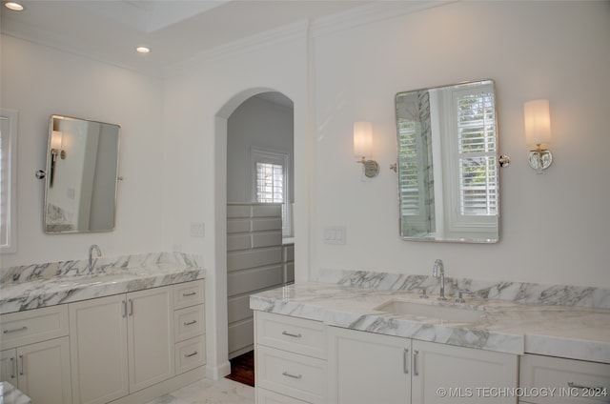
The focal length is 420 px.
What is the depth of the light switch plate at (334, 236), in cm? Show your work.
Edge pixels: (323, 235), (345, 235)
Actual size ~ 15.2 cm
Size in the image = 345 - 323 = 22 px
Distance from the camera = focal length * actual size / size in the image = 420 * 15.2 / 22 = 290.2 cm
